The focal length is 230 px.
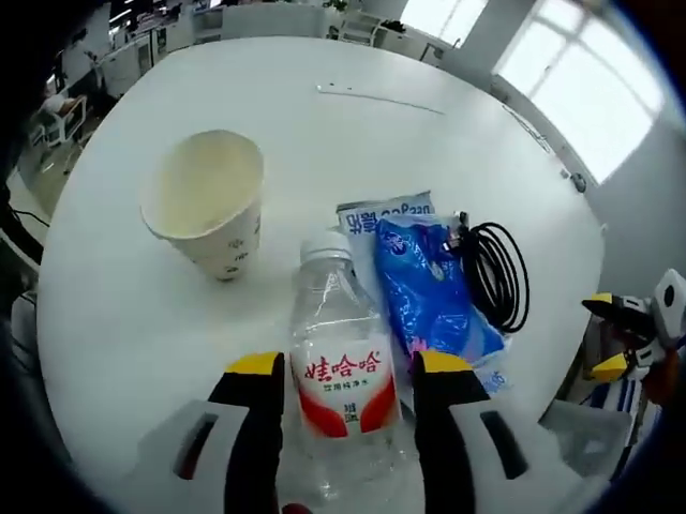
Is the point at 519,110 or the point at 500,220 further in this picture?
the point at 519,110

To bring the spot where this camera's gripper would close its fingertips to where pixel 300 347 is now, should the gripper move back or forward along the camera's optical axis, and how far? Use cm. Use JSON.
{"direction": "back", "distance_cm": 2.7}

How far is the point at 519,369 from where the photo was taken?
175 mm

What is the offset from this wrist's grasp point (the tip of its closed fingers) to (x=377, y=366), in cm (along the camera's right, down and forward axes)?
(1.5, 0.1, -2.9)

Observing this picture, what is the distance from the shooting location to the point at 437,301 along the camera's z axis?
0.514 feet

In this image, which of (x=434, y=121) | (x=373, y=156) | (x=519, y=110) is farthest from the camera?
(x=519, y=110)

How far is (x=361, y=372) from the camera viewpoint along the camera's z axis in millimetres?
92

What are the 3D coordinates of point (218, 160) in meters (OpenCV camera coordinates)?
(-0.074, -0.054, 0.104)

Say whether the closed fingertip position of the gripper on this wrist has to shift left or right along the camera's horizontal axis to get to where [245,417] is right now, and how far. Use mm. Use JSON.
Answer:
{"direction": "left", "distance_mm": 33}

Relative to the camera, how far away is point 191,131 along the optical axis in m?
0.196

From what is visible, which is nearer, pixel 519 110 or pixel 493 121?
pixel 493 121

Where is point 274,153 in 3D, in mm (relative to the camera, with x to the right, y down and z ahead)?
(-78, -105, 209)

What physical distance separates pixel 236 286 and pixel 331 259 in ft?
0.244

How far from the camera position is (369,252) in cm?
16.5

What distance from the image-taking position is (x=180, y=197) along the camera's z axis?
9.8cm

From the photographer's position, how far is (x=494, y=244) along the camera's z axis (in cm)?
21.2

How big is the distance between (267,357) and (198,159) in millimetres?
114

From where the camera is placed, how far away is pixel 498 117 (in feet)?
2.120

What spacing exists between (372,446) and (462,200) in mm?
281

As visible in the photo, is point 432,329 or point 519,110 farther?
point 519,110

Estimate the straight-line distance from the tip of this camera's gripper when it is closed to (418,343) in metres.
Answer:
0.051

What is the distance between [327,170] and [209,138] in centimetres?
13.3

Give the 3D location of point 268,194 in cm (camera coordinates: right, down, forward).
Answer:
(-7.2, -5.4, 18.5)

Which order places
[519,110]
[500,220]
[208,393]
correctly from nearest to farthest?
[208,393], [500,220], [519,110]

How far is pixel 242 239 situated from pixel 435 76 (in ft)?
3.075

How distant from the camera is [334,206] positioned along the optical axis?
198 mm
